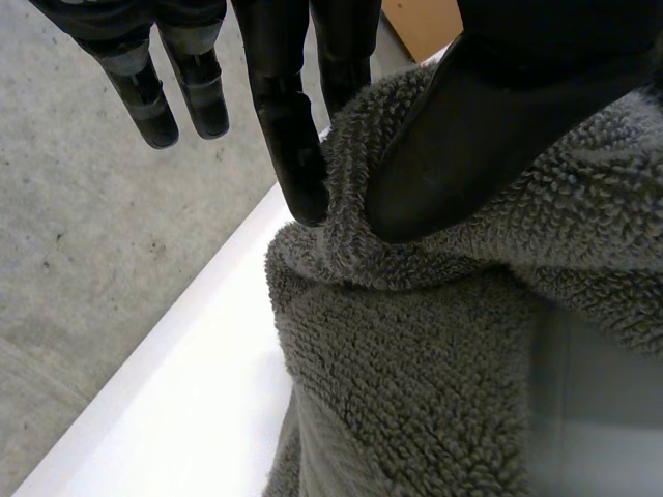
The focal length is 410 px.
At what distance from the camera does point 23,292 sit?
0.479 metres

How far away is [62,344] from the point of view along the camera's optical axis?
0.493 m

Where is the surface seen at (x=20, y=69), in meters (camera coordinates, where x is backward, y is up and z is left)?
(-0.531, 0.240, 0.411)

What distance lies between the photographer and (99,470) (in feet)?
1.107

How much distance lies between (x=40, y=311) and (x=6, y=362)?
64 millimetres

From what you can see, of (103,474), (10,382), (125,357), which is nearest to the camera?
(103,474)

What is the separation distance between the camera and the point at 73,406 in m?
0.484

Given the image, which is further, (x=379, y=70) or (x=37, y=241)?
(x=379, y=70)

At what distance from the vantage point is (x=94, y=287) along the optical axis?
0.530 meters

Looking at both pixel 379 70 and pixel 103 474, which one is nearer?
pixel 103 474

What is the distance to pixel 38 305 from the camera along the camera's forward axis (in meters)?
0.486

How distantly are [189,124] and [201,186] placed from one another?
11.0 centimetres

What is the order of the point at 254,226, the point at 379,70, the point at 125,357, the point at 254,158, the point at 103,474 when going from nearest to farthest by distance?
1. the point at 103,474
2. the point at 125,357
3. the point at 254,226
4. the point at 254,158
5. the point at 379,70

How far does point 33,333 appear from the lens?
476 mm

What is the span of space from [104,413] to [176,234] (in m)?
0.276

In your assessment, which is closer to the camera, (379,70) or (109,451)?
(109,451)

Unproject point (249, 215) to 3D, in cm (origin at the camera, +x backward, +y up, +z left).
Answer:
(-71.4, 6.3, 14.6)

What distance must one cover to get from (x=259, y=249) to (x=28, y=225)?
28.4 cm

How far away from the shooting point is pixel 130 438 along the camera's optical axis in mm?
346

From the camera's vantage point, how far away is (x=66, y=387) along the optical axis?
0.485 meters

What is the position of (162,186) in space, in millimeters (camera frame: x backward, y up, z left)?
(-626, 101, 263)

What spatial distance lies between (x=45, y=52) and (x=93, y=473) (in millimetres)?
548

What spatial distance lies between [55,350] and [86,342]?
0.034m
